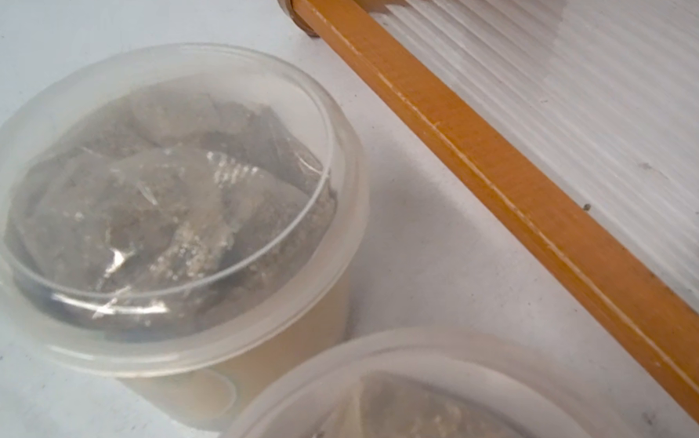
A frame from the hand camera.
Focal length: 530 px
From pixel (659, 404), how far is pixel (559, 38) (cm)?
16.0 cm
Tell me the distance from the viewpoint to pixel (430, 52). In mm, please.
235 mm
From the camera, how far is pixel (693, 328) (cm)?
12.9 cm
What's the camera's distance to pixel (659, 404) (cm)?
13.6 cm
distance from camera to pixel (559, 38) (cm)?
23.4 cm
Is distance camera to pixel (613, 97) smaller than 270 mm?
Yes
